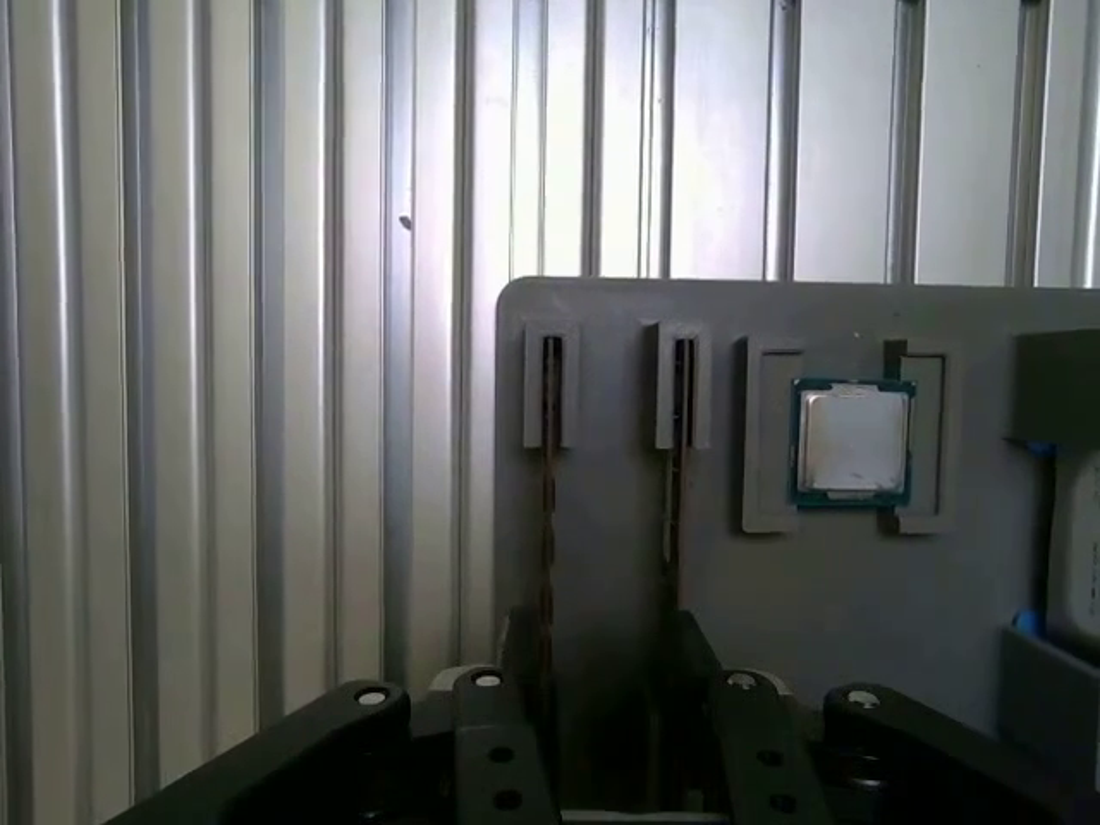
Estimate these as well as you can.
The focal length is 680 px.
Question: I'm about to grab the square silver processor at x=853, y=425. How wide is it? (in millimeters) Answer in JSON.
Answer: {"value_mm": 32}

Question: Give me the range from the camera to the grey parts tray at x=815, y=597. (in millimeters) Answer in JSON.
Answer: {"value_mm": 210}

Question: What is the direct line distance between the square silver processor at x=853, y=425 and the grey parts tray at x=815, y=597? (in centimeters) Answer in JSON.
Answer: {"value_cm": 6}

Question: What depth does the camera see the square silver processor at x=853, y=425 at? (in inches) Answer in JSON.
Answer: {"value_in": 8}

